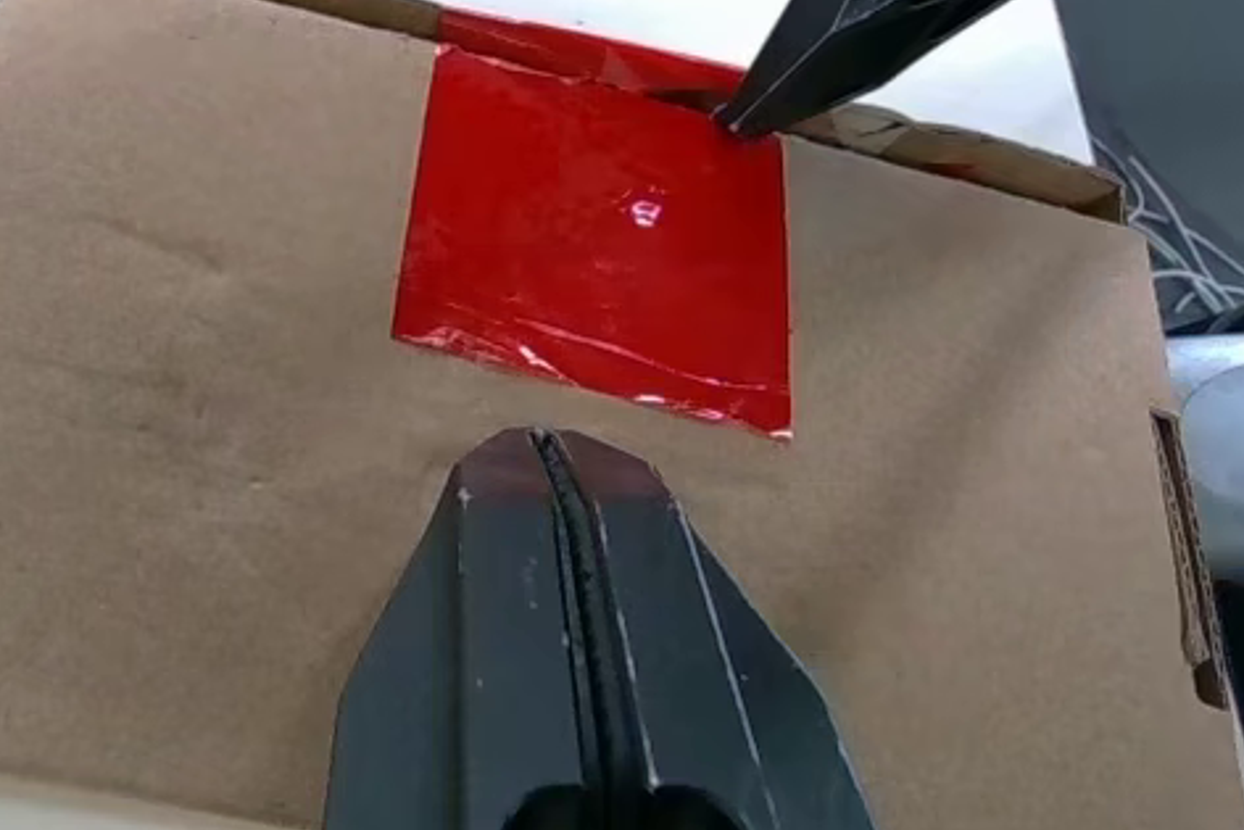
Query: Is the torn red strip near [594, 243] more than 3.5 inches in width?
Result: no
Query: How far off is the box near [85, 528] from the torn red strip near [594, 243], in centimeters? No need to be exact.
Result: about 6 centimeters
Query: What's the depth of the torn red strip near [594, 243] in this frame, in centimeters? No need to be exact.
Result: about 12 centimeters
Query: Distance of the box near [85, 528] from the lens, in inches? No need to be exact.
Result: about 4 inches
